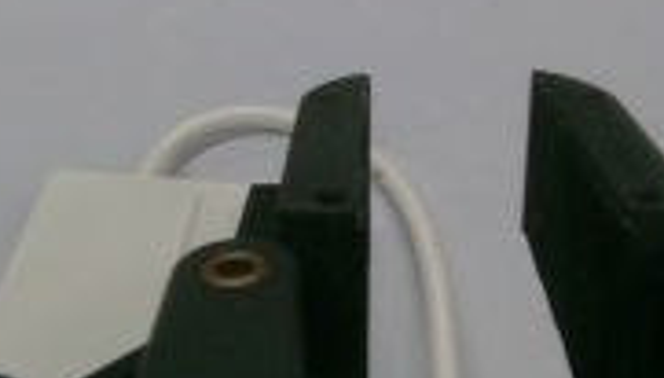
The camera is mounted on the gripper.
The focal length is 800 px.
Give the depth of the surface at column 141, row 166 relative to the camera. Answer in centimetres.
The range from the camera to the surface at column 141, row 166 is 24.2cm.
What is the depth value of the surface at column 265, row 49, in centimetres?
From the viewpoint of this photo, the surface at column 265, row 49 is 28.8cm away.
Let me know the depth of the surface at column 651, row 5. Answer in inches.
The distance from the camera to the surface at column 651, row 5 is 11.9in.
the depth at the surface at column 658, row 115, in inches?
The surface at column 658, row 115 appears at a camera distance of 10.5in.
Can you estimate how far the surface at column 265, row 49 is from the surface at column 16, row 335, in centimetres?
The actual distance between the surface at column 16, row 335 and the surface at column 265, row 49 is close to 13.6cm.
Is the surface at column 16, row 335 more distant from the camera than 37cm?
Nope.
